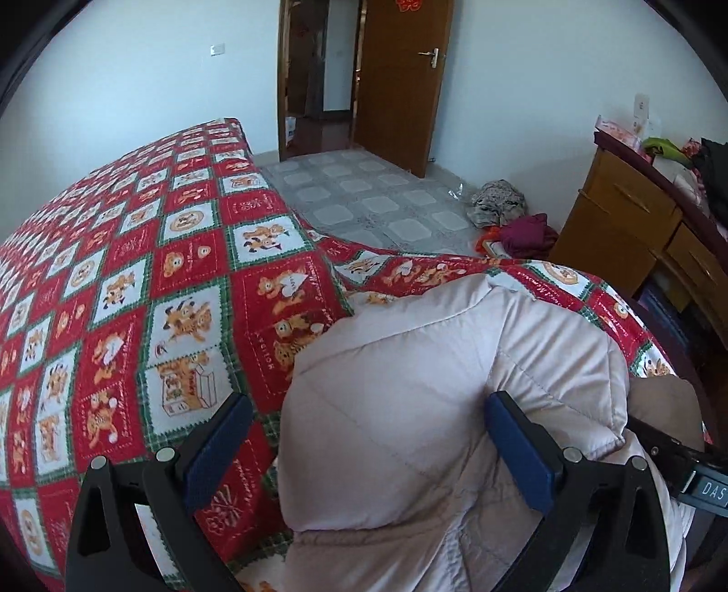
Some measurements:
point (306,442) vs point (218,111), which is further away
Point (218,111)

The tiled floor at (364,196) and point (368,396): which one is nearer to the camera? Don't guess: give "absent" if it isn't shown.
Point (368,396)

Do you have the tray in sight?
No

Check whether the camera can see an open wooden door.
Yes

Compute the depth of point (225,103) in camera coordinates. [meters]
Approx. 1.32m

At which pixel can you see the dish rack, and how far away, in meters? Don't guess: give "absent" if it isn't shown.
absent

